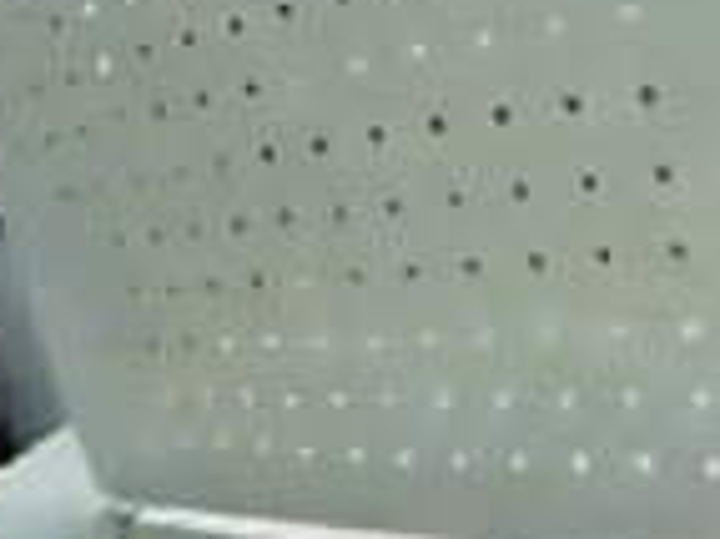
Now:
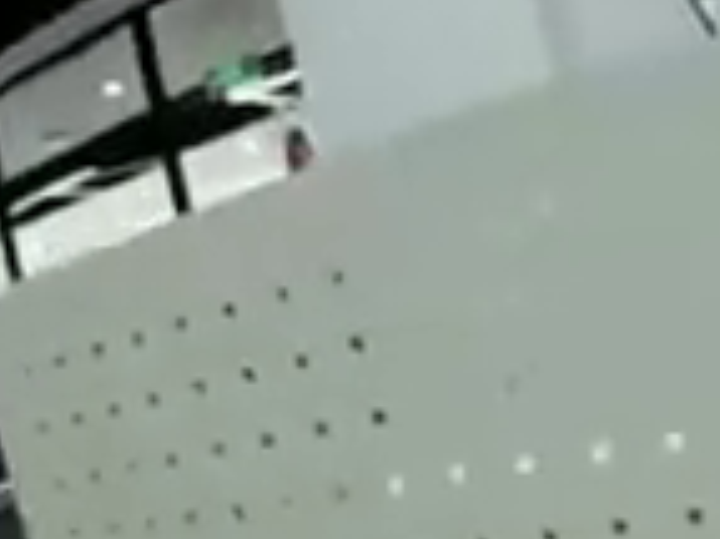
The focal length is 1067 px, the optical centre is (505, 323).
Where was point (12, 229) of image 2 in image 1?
out of view
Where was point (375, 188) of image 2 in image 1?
out of view
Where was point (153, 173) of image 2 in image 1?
out of view
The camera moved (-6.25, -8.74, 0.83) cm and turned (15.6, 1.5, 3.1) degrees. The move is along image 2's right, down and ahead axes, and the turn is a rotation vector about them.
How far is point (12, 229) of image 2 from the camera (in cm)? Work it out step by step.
Same point in image 1: out of view, so can't triangulate
Depth by eye ≈ 439.6 cm
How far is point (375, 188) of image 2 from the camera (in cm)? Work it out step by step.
Same point in image 1: out of view, so can't triangulate
Depth by eye ≈ 35.5 cm
